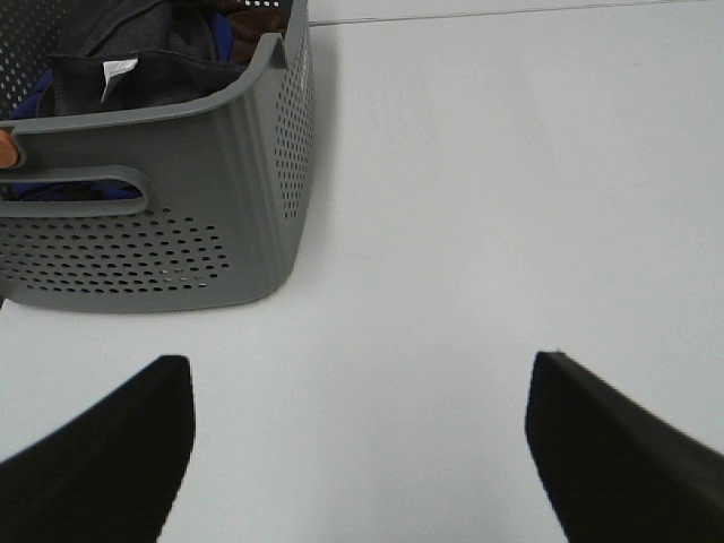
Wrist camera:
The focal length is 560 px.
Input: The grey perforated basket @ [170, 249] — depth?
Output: 36.0 cm
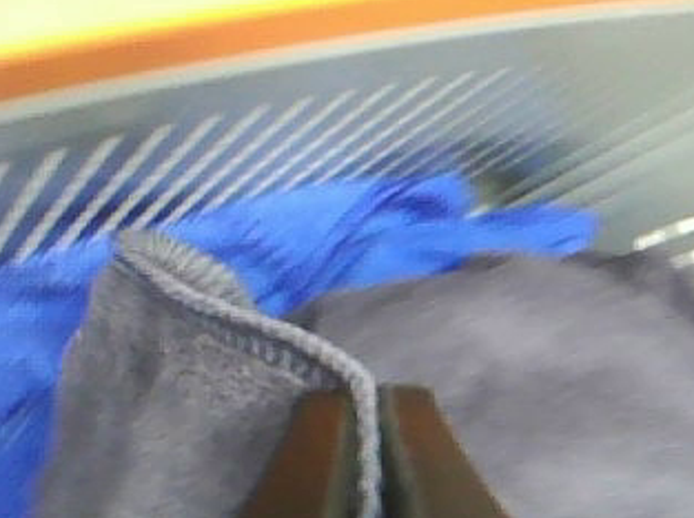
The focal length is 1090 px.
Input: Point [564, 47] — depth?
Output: 24.0 cm
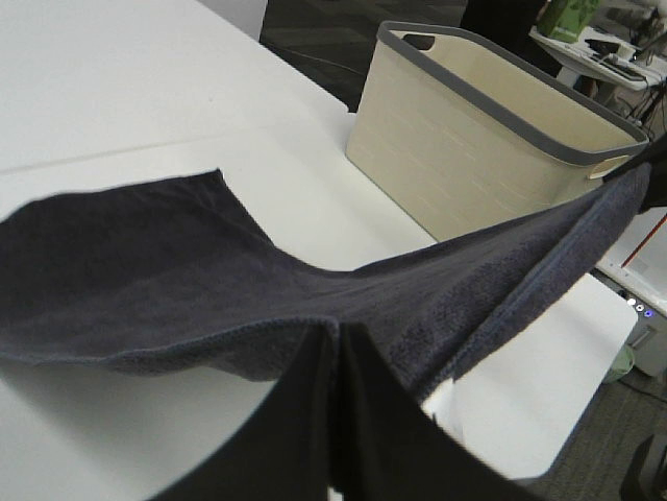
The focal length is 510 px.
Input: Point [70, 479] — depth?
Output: 33.5 cm
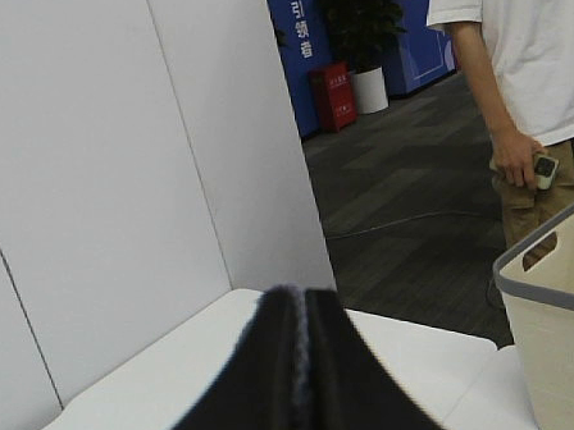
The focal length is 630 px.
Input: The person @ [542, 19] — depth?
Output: 154.8 cm
